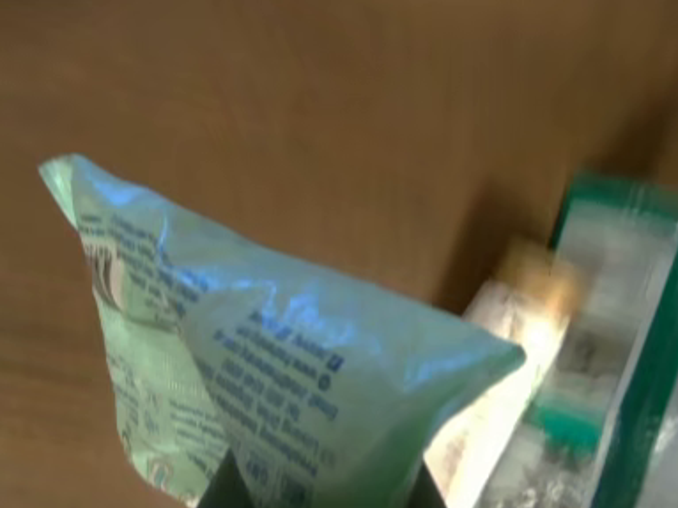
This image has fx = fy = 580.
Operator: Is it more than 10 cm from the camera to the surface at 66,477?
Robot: yes
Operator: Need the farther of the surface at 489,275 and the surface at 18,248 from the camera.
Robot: surface at 489,275
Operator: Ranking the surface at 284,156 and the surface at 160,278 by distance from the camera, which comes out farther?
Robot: surface at 284,156
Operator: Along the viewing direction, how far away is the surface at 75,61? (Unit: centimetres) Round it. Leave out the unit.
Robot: 29
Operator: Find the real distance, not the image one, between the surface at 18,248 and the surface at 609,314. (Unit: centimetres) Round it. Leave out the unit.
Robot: 32
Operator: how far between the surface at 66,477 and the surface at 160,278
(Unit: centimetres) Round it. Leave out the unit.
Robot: 27
